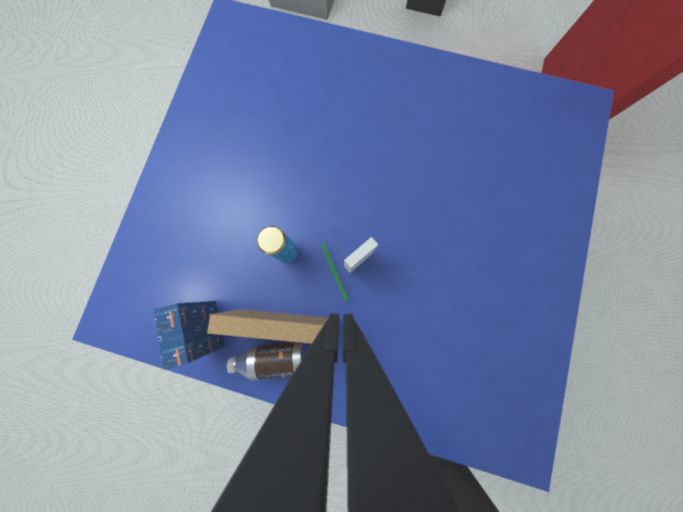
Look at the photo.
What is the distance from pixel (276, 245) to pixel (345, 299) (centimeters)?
20
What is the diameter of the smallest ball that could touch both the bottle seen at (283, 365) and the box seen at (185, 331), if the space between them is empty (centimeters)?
3
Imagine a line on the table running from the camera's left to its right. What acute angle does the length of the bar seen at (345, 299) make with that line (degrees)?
67
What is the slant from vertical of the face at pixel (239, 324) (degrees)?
90
